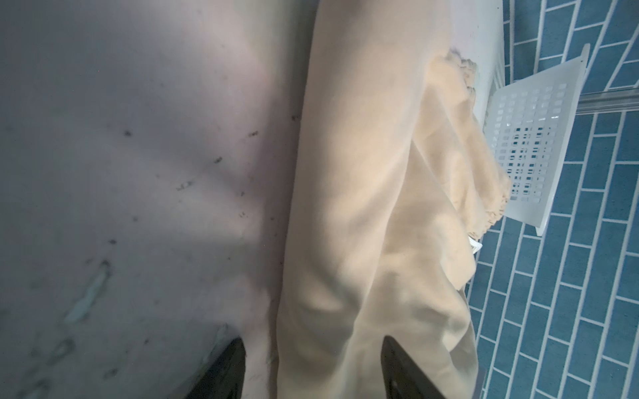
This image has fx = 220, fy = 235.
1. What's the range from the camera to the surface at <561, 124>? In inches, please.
13.5in
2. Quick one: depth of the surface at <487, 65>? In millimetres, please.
373mm
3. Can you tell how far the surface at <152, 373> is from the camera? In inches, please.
2.9in
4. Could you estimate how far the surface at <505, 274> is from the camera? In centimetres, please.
63.9cm
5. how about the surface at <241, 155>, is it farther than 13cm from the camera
no
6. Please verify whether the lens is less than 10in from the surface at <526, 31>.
no
